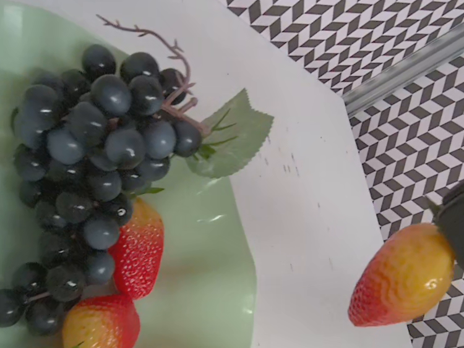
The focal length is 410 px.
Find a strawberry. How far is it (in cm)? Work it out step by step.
Location: (403, 274)
Edge pixels: (370, 326), (441, 234)
Apparent size = √((441 - 370)² + (326 - 234)²) = 116 px
Actual size ≈ 5.0 cm
Depth = focal length · actual size / apparent size = 410 · 5.0 / 116 = 17.7 cm
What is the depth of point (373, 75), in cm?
75.3
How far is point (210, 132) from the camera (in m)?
0.235
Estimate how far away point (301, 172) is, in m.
0.538
